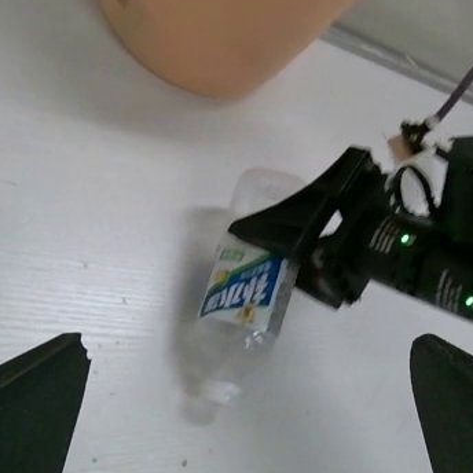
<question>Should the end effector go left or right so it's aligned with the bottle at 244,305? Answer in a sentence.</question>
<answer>Relative to the end effector, the bottle at 244,305 falls on the left.</answer>
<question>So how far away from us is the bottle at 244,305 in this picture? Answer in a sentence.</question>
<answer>The z-distance from the camera to the bottle at 244,305 is 40.1 centimetres.</answer>
